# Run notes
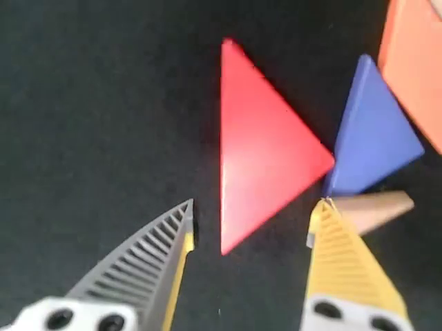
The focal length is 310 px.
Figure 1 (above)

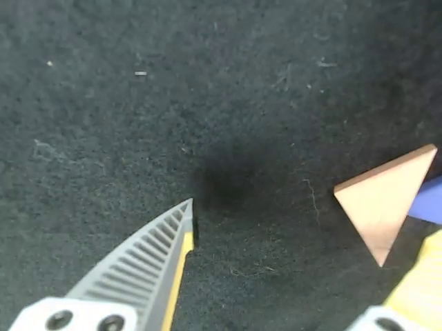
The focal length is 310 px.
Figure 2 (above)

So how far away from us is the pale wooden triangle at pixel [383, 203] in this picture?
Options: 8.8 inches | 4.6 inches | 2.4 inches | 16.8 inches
4.6 inches
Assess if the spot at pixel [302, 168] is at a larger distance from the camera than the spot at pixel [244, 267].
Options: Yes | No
No
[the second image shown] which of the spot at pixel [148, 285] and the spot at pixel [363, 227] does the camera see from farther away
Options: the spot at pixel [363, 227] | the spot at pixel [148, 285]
the spot at pixel [363, 227]
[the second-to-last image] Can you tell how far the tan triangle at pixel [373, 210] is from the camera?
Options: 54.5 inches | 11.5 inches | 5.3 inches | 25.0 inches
5.3 inches
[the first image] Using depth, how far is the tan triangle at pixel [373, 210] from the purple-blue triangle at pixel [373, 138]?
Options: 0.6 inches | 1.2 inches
1.2 inches
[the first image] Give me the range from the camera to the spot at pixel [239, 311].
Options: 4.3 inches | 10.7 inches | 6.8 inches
6.8 inches
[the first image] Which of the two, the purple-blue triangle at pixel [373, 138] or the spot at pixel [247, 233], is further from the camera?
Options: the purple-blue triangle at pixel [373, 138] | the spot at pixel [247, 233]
the spot at pixel [247, 233]
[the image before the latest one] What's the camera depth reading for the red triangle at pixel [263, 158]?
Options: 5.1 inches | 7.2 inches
5.1 inches
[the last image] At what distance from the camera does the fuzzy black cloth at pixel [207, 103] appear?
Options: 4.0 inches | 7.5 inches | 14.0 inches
4.0 inches
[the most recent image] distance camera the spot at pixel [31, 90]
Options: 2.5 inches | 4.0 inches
4.0 inches
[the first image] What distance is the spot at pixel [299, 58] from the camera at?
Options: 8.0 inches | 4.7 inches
4.7 inches
